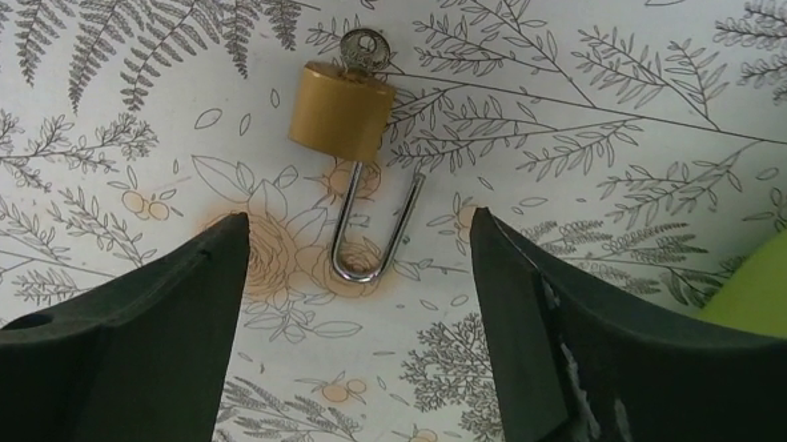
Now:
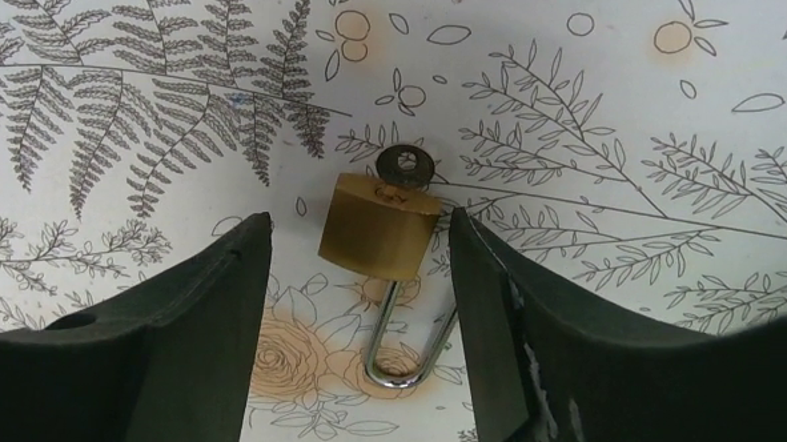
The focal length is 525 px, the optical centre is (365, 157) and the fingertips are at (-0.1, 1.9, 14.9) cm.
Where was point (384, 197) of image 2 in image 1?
[346, 80]
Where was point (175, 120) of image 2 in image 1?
[165, 14]
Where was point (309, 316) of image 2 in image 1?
[281, 210]
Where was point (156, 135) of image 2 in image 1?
[148, 29]
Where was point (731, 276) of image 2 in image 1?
[654, 165]
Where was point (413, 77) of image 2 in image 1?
out of view
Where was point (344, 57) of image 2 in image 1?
out of view
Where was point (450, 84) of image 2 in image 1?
out of view
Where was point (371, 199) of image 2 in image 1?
[335, 82]
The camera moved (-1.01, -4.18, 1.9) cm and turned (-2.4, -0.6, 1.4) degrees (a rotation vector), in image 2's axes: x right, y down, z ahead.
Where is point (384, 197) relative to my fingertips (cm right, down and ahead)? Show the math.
Match in image 1: (346, 80)
Lens distortion: small
With the camera's turn undone = (346, 80) rotated by (2.4, 0.6, -1.4) degrees = (349, 58)
Shift in y = 58 − 197 = -139 px
Pixels from centre = 58 − 157 = -99 px
Depth = (focal length × move down − pixels from centre × move ahead) / shift = (525 × (-4.18) − (-99) × 1.9) / (-139) = (-2194.5 − (-188.1)) / (-139) = -2006.4 / (-139) = 14.4 cm
Right of the camera = (x − centre x) × depth / focal length = (384 − 365) × 14.4 / 525 = 0.5 cm
Down from the camera = (y − centre y) × depth / focal length = (197 − 157) × 14.4 / 525 = 1.1 cm
Offset = (right, down, depth) − fingertips = (0.5, 1.1, 14.4) − (-0.1, 1.9, 14.9) = (0.6, -0.8, -0.5) cm
If I closed now, would that point be between the fingertips? yes
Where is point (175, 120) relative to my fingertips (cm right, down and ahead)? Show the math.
Match in image 1: (165, 14)
Lens distortion: small
With the camera's turn undone = (165, 14) rotated by (2.4, 0.6, -1.4) degrees = (165, -4)
Shift in y = -4 − 120 = -124 px
Pixels from centre = -4 − 157 = -161 px
Depth = (focal length × move down − pixels from centre × move ahead) / shift = (525 × (-4.18) − (-161) × 1.9) / (-124) = (-2194.5 − (-305.9)) / (-124) = -1888.6 / (-124) = 15.2 cm
Right of the camera = (x − centre x) × depth / focal length = (175 − 365) × 15.2 / 525 = -5.5 cm
Down from the camera = (y − centre y) × depth / focal length = (120 − 157) × 15.2 / 525 = -1.1 cm
Offset = (right, down, depth) − fingertips = (-5.5, -1.1, 15.2) − (-0.1, 1.9, 14.9) = (-5.4, -3.0, 0.3) cm
If I closed now, would that point be between the fingertips? no
